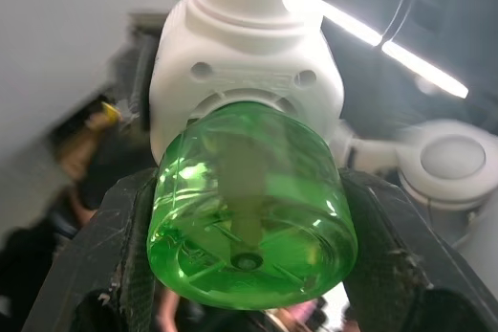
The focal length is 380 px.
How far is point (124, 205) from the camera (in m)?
0.077
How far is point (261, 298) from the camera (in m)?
0.083
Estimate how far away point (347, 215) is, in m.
0.074
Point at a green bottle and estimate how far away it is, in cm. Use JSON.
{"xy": [251, 232], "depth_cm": 7.3}
